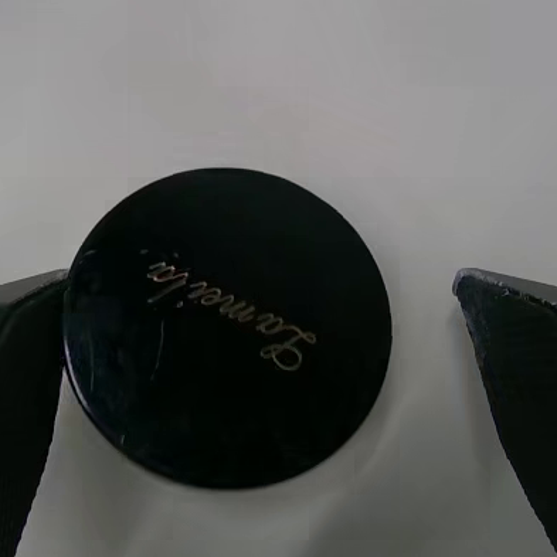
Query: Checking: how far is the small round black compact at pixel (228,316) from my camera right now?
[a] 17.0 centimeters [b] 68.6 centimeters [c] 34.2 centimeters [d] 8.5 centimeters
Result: d
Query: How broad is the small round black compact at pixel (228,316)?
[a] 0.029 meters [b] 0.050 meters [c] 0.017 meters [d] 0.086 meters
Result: b
